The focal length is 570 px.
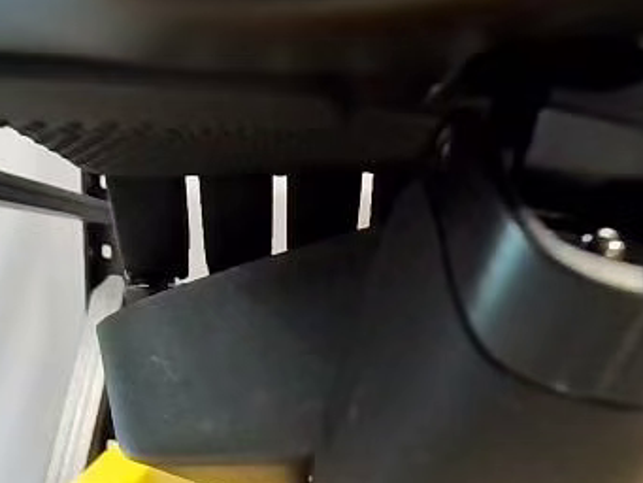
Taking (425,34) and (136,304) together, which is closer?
(425,34)

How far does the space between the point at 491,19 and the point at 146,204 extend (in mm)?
87

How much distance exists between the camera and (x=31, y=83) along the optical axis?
5.5 cm

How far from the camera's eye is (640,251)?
58 mm

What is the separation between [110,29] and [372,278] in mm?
39

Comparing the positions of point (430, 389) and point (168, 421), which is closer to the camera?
point (430, 389)

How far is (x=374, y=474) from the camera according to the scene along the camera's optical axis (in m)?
0.06

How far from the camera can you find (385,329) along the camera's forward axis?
0.208 ft

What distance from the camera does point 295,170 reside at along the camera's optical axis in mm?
83

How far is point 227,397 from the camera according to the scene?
0.08 metres

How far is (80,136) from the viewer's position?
73 millimetres

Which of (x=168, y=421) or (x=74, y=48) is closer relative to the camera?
(x=74, y=48)

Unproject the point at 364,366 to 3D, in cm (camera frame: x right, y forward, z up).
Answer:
(0.5, 6.7, -1.5)

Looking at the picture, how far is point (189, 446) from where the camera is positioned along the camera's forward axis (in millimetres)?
84

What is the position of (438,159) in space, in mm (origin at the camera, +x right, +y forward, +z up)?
(13, 63, 9)

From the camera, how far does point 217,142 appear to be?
0.249 feet

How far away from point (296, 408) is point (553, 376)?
0.04 meters

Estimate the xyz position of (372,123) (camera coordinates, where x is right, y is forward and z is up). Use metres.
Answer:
(0.005, 0.063, 0.012)

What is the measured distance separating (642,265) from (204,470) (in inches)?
2.61

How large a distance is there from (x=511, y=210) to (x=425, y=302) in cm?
1.3
